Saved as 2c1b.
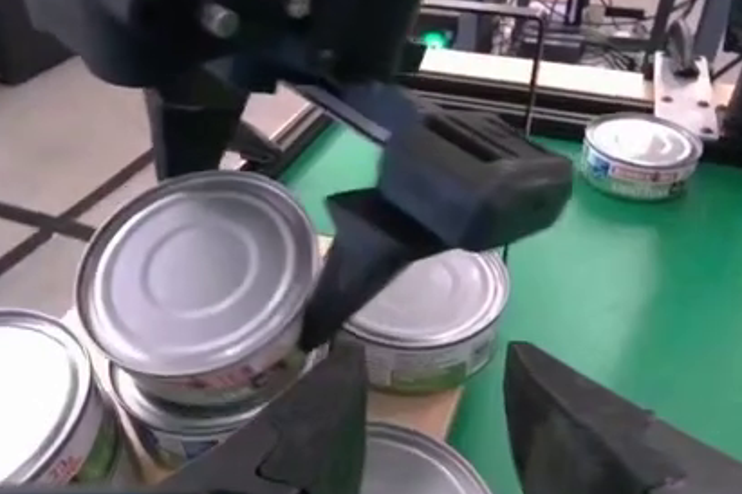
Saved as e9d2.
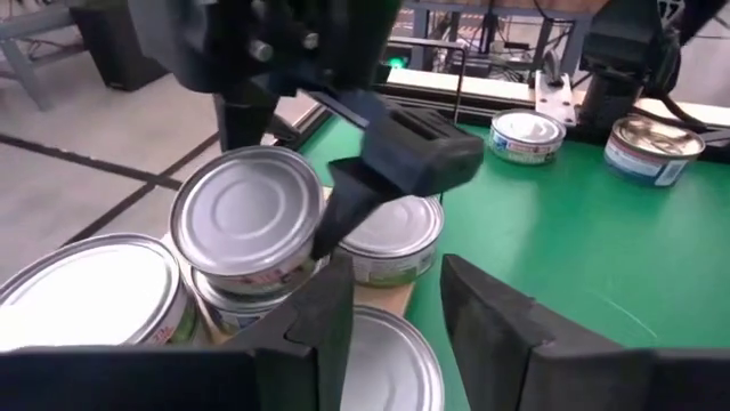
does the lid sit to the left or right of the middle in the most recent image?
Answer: left
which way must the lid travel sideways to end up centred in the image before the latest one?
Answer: right
